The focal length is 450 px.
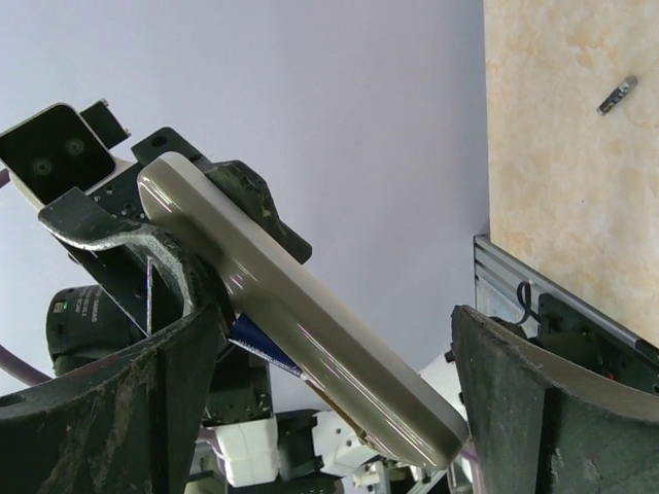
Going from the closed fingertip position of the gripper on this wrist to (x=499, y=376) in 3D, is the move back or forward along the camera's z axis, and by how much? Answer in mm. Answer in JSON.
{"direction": "back", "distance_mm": 47}

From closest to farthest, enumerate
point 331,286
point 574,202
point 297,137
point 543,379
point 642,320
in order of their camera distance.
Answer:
1. point 543,379
2. point 642,320
3. point 574,202
4. point 297,137
5. point 331,286

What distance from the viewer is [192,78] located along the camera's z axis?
63.0cm

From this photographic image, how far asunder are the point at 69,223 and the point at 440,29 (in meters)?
0.61

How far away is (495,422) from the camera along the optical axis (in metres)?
0.10

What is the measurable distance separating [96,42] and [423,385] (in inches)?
26.17

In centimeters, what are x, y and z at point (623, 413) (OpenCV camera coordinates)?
(4.2, 2.4, 6.2)

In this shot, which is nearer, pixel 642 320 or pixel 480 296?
pixel 642 320

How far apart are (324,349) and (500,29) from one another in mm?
569

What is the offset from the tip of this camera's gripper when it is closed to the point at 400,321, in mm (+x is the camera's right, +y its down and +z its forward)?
(123, 110, 631)

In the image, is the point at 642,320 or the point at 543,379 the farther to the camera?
the point at 642,320

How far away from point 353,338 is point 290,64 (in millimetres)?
588

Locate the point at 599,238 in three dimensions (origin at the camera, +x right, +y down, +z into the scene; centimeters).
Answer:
(27.3, -0.9, 43.6)

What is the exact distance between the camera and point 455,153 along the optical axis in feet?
2.30

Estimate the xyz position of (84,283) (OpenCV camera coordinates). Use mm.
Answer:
(-376, 57, 696)

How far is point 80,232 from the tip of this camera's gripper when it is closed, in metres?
0.11

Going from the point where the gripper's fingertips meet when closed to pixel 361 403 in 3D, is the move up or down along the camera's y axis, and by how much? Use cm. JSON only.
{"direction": "down", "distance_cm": 2.4}

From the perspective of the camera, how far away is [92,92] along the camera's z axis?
62.2 cm

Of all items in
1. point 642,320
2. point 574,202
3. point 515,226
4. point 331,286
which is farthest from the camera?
point 331,286

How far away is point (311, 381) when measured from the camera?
0.14m

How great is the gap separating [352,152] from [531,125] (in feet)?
0.86

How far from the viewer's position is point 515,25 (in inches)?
20.45

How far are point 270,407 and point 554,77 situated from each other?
435 mm

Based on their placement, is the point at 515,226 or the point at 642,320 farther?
the point at 515,226

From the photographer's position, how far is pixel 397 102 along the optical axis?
2.196 feet

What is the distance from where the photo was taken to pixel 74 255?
0.20m

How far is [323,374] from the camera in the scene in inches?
5.20
